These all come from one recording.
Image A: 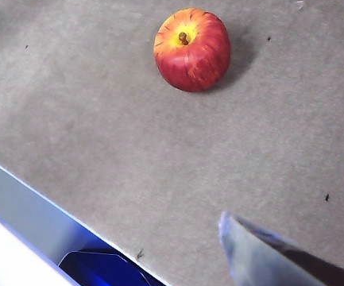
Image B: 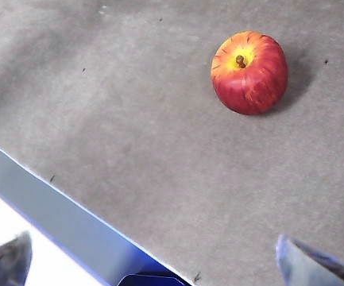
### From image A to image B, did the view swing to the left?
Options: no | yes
yes

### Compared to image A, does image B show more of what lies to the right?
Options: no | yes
no

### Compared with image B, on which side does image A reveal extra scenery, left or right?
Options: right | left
right

